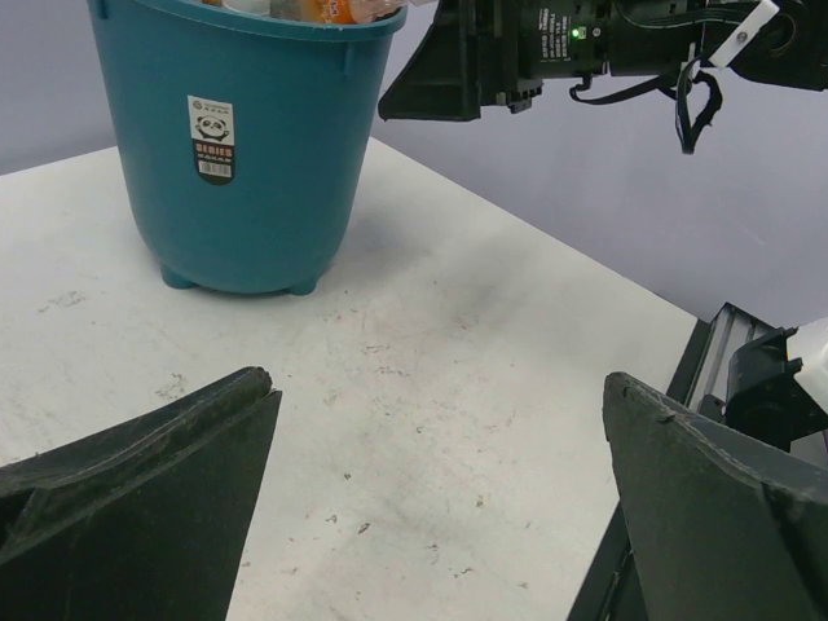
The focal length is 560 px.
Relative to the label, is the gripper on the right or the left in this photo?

right

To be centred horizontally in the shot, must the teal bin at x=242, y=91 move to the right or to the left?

right

